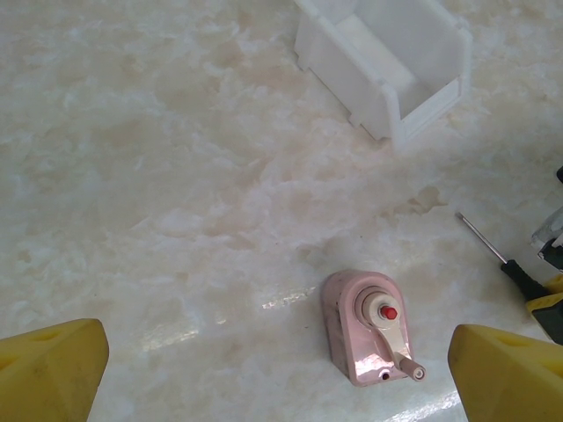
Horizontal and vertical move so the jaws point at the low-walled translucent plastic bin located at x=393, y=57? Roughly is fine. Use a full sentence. Before approaching the low-walled translucent plastic bin, the arm must first move 14 centimeters to the right and 6 centimeters up.
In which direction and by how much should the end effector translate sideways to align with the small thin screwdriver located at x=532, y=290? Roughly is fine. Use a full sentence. Centering the tool tip on the small thin screwdriver located at x=532, y=290 calls for a sideways translation of 26 centimeters to the right.
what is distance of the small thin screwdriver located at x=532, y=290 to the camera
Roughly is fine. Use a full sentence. The z-distance from the camera to the small thin screwdriver located at x=532, y=290 is 35 centimeters.
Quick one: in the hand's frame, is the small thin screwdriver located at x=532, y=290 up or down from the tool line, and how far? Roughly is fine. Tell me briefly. Shift 15 centimeters down.
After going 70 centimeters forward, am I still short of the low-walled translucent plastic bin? No
